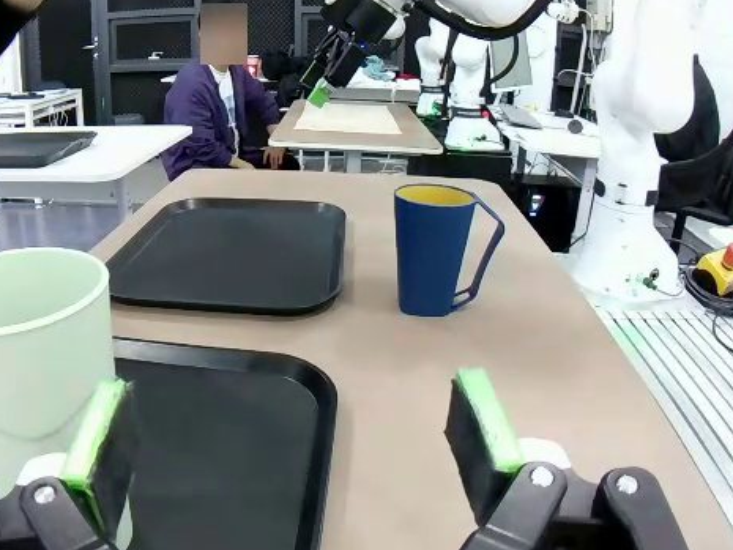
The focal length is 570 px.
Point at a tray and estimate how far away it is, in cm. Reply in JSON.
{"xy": [210, 254], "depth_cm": 67.9}
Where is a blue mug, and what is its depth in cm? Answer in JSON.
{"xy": [435, 215], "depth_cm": 49.1}
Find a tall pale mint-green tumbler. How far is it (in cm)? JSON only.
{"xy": [21, 341], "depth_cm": 19.6}
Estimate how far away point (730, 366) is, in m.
0.651
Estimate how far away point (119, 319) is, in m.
0.529
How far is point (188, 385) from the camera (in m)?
0.428
